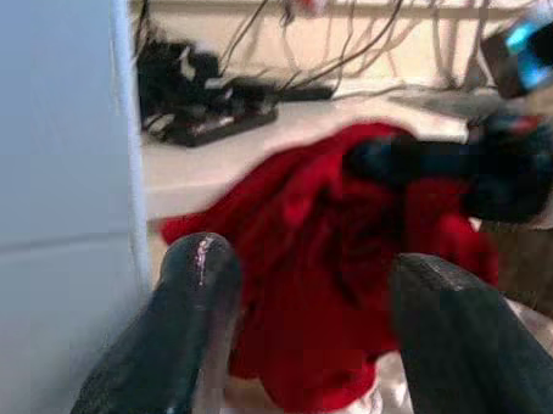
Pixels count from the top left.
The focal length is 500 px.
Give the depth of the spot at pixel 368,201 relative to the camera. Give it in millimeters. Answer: 266 millimeters
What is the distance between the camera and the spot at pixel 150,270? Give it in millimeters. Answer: 329 millimeters
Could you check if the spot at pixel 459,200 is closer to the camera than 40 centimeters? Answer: Yep
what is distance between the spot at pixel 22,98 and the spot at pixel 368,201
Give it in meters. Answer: 0.185 meters
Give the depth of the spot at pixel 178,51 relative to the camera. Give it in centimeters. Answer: 98.2 centimeters
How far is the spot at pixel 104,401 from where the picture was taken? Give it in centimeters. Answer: 5.9 centimeters
